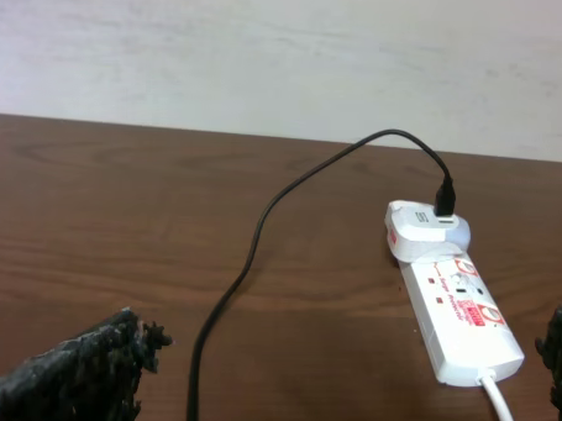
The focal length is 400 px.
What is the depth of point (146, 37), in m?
0.53
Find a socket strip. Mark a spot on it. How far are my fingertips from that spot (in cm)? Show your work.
Where the fingertips would meet: pixel (335, 349), depth: about 9.5 cm
Socket strip: pixel (463, 309), depth: about 30.9 cm
Forward = object depth - fingertip depth = 30.9 - 9.5 = 21.4 cm
Right of the fingertips: about 9.9 cm
Down from the fingertips: about 4.8 cm
Straight-line distance = sqrt(forward^2 + right^2 + down^2) = sqrt(21.4^2 + 9.9^2 + 4.8^2) = 24.1 cm
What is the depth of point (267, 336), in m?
0.30
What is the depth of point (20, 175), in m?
0.44
